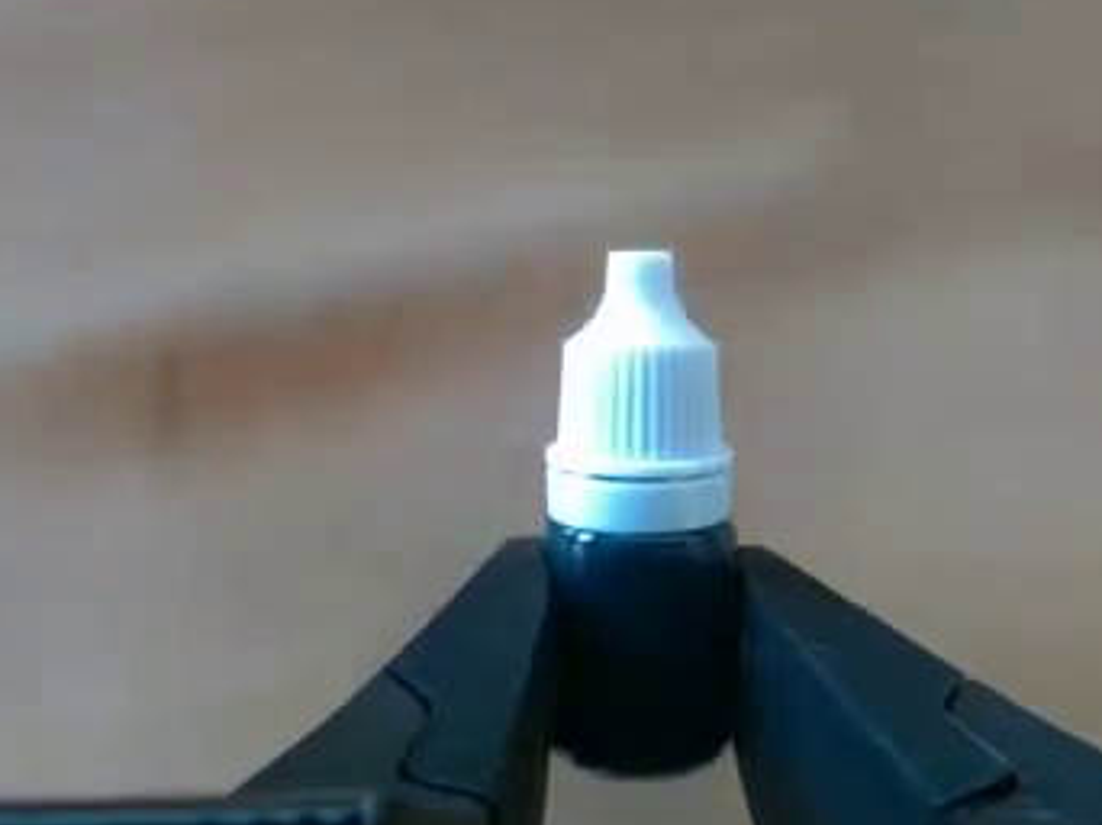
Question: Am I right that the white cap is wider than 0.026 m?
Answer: No

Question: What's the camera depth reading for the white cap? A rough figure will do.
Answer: ~0.10 m

